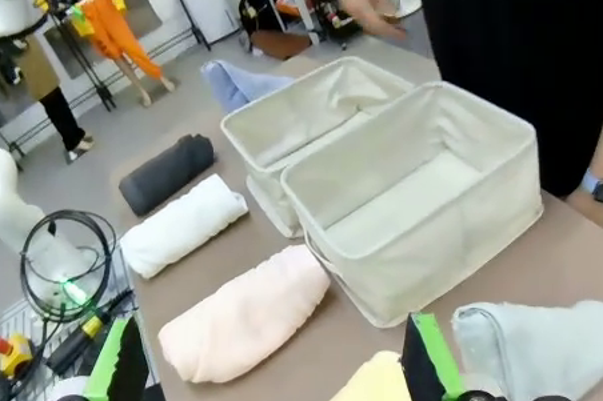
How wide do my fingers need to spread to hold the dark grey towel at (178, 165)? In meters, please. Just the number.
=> 0.082
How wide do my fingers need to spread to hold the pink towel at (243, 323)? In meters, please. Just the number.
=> 0.108
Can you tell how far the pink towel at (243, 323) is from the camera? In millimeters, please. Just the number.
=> 579
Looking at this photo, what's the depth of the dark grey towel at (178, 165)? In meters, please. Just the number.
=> 0.963
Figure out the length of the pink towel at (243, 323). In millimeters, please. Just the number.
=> 221
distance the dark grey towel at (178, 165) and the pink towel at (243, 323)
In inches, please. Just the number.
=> 18.3
